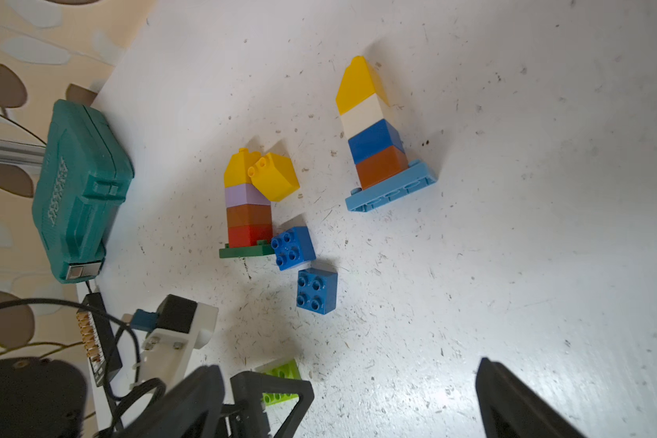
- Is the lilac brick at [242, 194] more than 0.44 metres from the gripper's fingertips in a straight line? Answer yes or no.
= no
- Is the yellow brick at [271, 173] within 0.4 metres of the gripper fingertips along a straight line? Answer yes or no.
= yes
